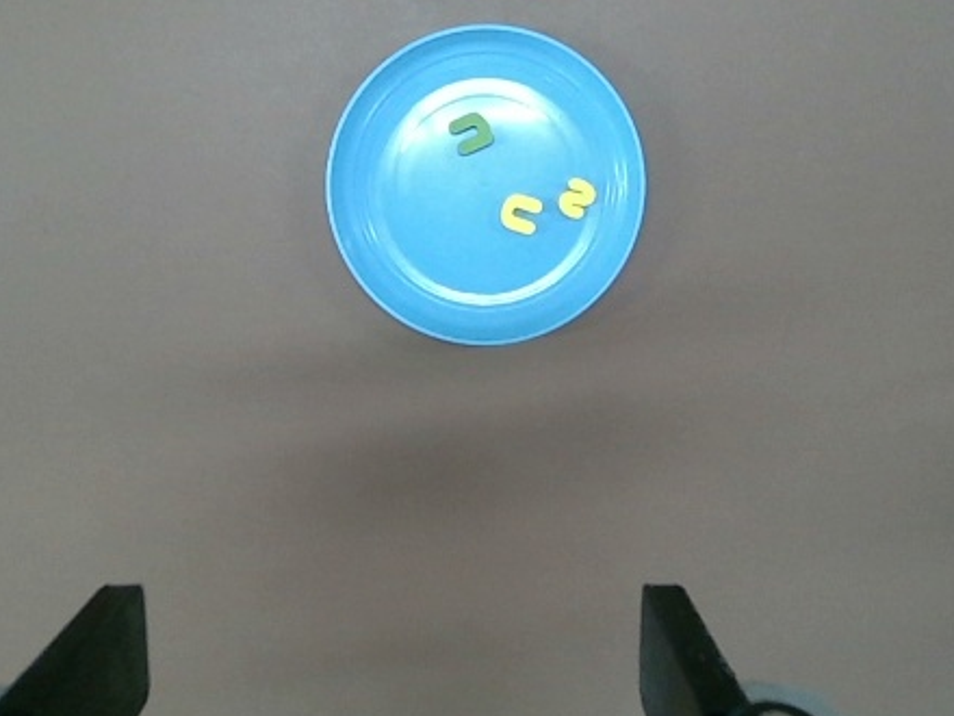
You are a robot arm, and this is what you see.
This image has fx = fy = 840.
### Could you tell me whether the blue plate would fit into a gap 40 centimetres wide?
Yes.

